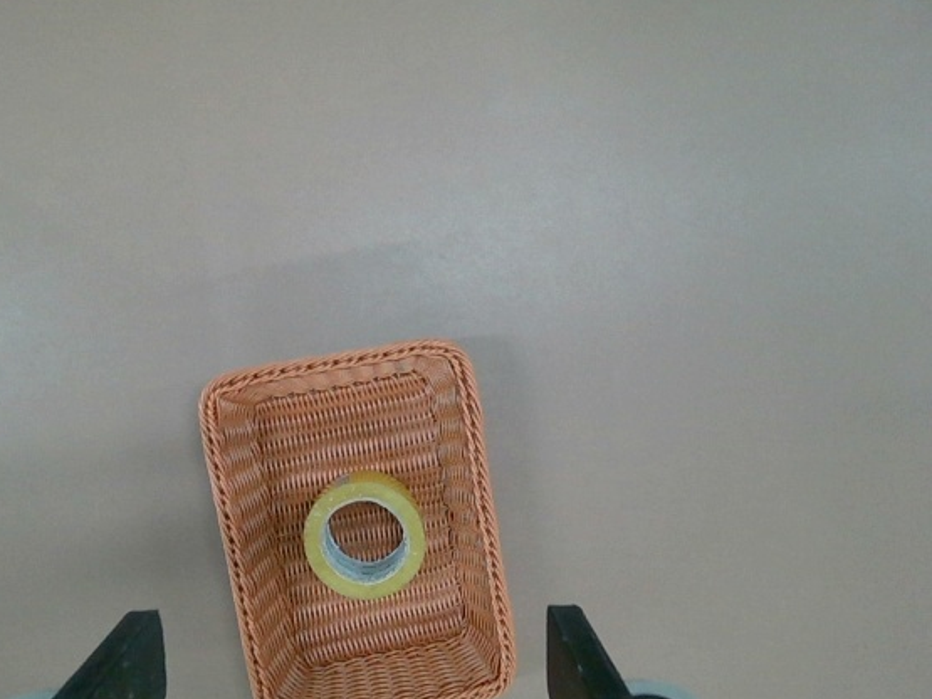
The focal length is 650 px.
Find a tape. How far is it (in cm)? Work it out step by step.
Location: (351, 577)
Edge pixels: (306, 555), (421, 516)
Size in pixels = √((421 - 306)² + (555 - 516)²) = 121 px
Actual size ≈ 11.0 cm
Depth = focal length × actual size / size in pixels = 650 × 11.0 / 121 = 59.1 cm
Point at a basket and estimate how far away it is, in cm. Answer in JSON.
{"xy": [333, 661], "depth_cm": 65.4}
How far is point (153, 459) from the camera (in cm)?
63.4
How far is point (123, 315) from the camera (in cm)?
62.1
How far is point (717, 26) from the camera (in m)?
0.60
